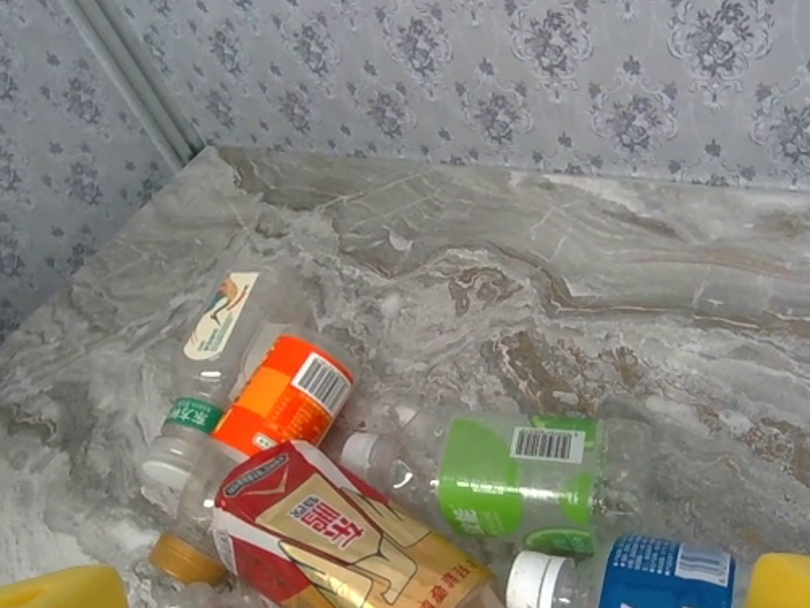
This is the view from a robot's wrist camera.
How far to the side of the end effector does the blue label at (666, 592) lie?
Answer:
88 millimeters to the right
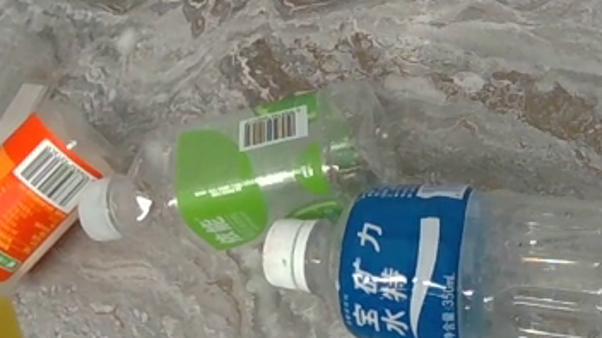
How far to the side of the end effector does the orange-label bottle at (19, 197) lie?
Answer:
166 millimeters to the left
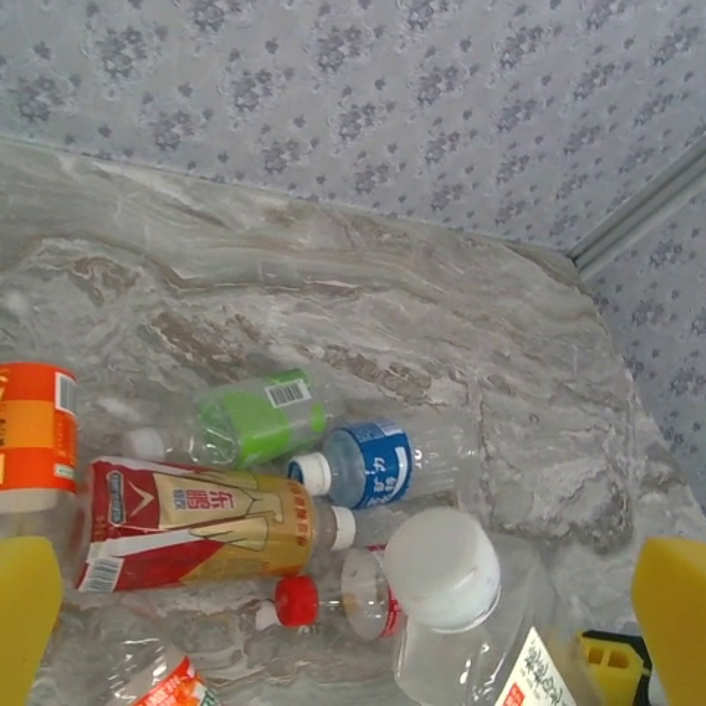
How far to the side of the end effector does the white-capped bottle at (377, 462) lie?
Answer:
25 millimeters to the right
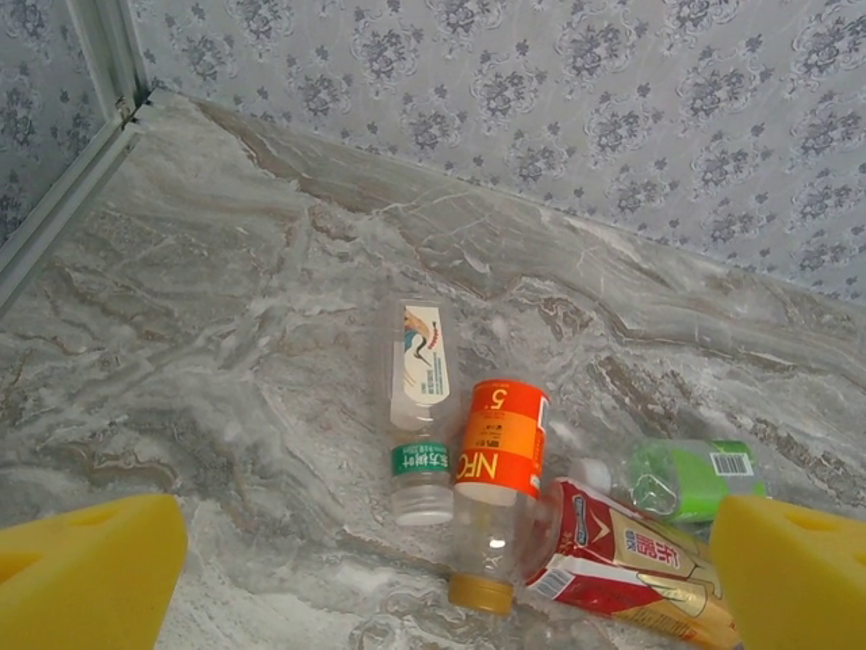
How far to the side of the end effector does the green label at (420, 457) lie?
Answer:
17 millimeters to the left
